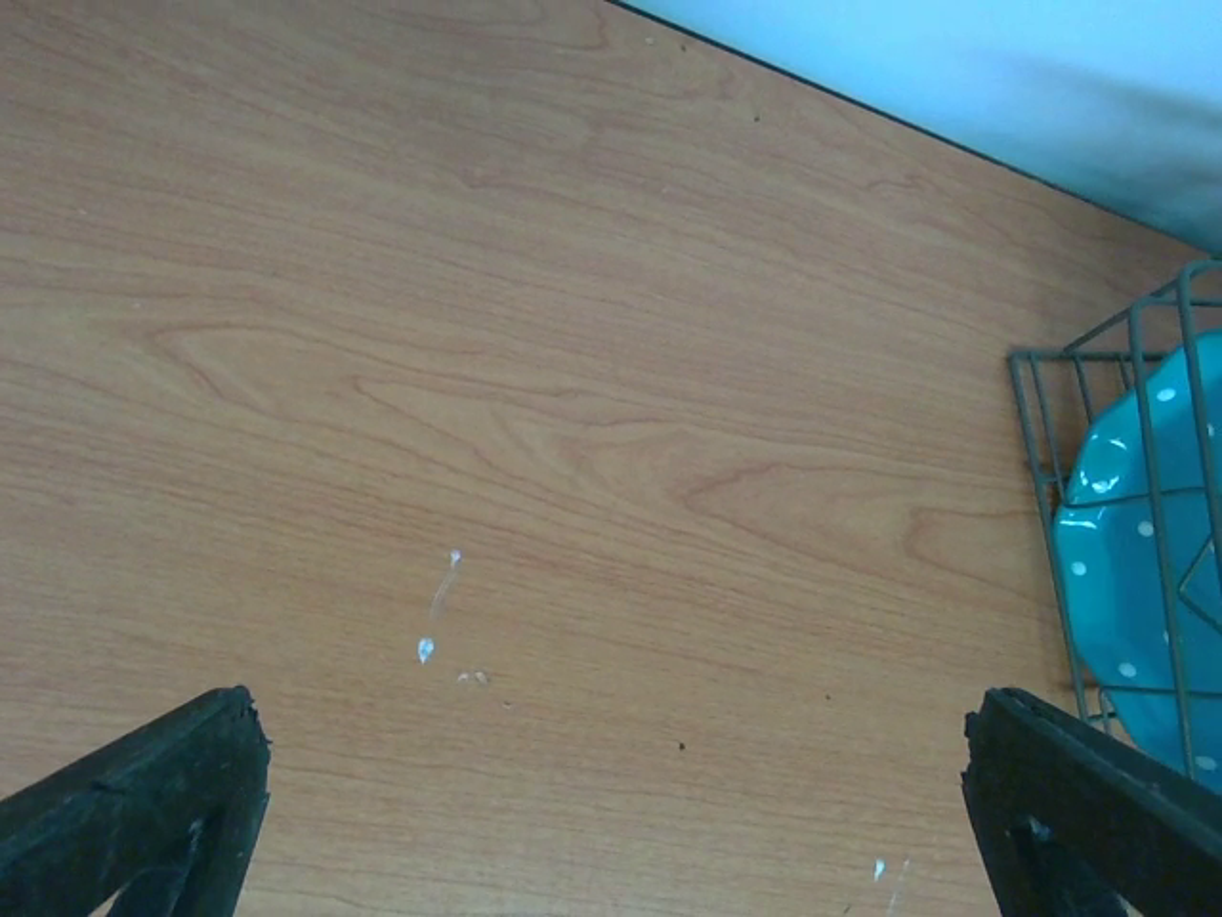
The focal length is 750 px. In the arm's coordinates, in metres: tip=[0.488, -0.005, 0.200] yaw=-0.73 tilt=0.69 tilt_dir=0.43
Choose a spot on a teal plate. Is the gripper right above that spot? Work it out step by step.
Teal plate: pixel (1146, 554)
Spot straight below the gripper: (453, 652)
Error right in the picture ~ 0.289 m
Error up in the picture ~ 0.036 m
Picture right, in the arm's axes = (cos(yaw), sin(yaw)) = (cos(-0.73), sin(-0.73)) = (0.745, -0.667)
Picture up, in the arm's axes = (-sin(yaw), cos(yaw)) = (0.667, 0.745)
Move = error right * picture right + error up * picture up = 0.289 * (0.745, -0.667) + 0.036 * (0.667, 0.745) = (0.239, -0.166) m
New position = tip + move = (0.488, -0.005) + (0.239, -0.166) = (0.727, -0.171) m
Length of the move = sqrt(0.239**2 + (-0.166)**2) = 0.291 m
Lined up (within 0.02 m)? 0.291 >= 0.02, so no
